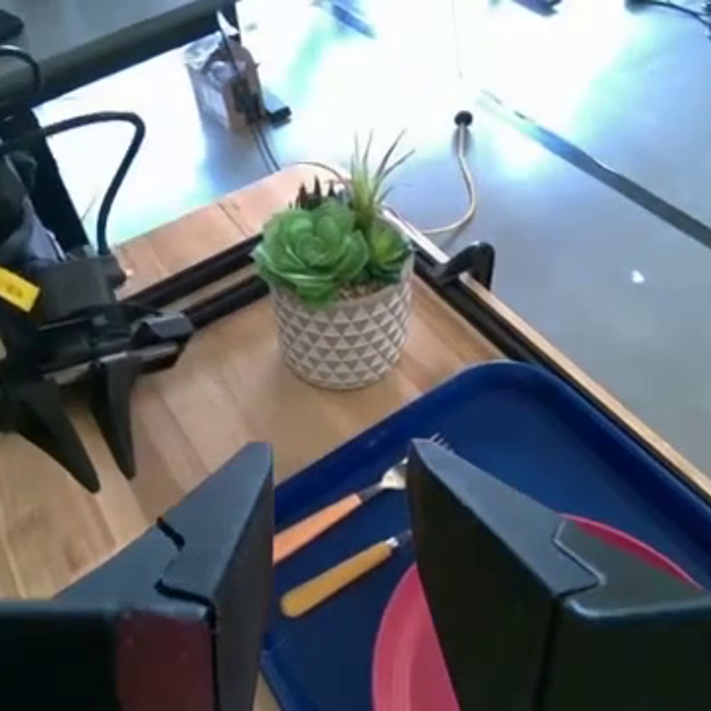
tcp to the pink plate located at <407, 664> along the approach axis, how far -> 0.254 m from the fingertips.
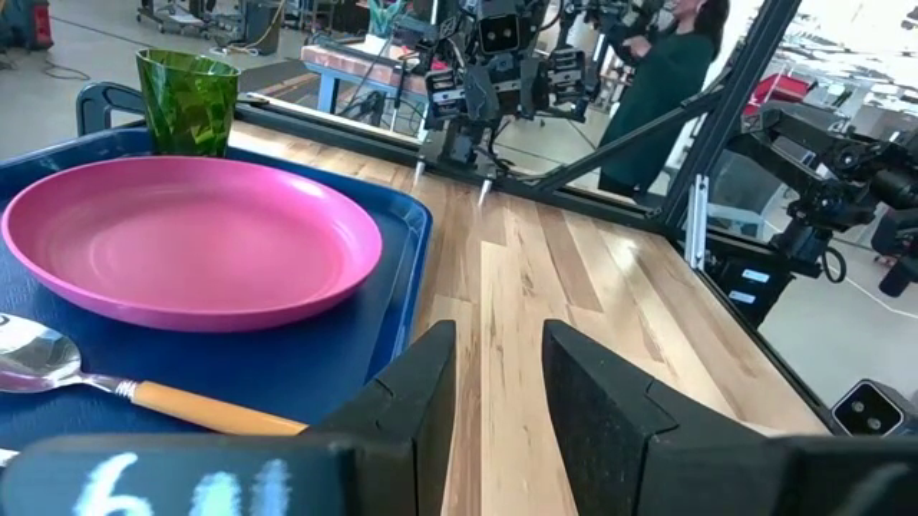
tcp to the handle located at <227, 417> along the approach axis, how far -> 0.104 m from the fingertips.
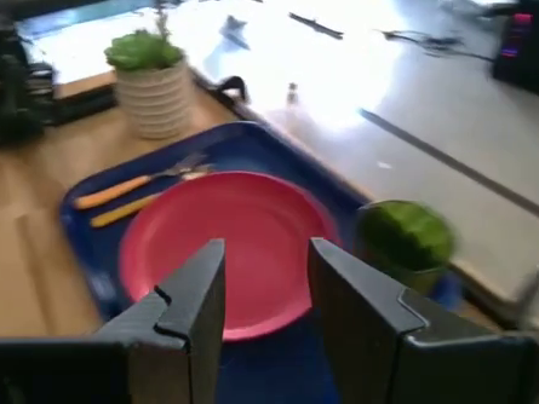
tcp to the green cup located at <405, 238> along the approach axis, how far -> 0.259 m from the fingertips.
